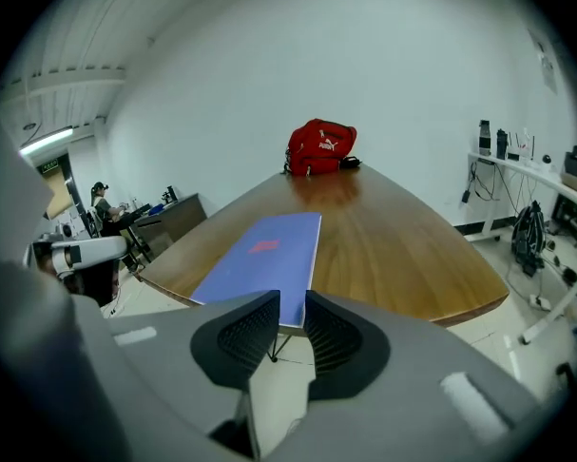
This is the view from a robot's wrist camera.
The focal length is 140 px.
larger camera distance the spot at pixel (x=421, y=173) or the spot at pixel (x=236, y=128): The spot at pixel (x=236, y=128)
camera-to-spot at pixel (x=198, y=213) distance: 134 centimeters
the notebook seen at (x=264, y=254) distance from lens: 19 centimeters
viewer distance to the spot at pixel (x=162, y=218): 99 centimeters
distance between the spot at pixel (x=197, y=200) and the spot at pixel (x=182, y=145): 55 centimeters
